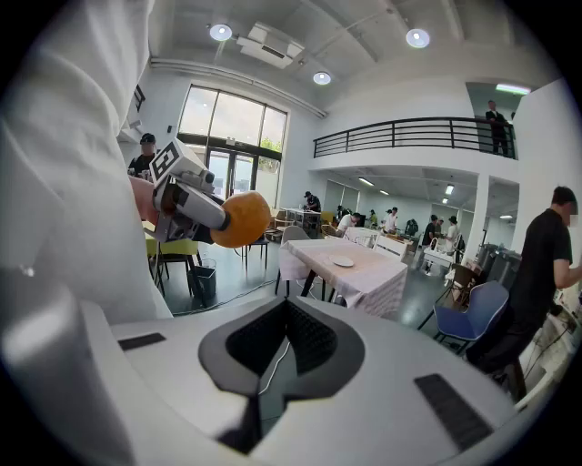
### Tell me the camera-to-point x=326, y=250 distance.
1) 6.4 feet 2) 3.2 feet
2) 3.2 feet

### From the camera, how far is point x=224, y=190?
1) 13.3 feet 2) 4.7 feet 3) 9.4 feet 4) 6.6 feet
1) 13.3 feet

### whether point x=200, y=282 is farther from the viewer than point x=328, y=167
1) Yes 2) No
2) No

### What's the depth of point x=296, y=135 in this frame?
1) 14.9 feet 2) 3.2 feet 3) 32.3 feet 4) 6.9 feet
1) 14.9 feet

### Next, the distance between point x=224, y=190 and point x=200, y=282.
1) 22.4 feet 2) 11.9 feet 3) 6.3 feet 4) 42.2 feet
2) 11.9 feet

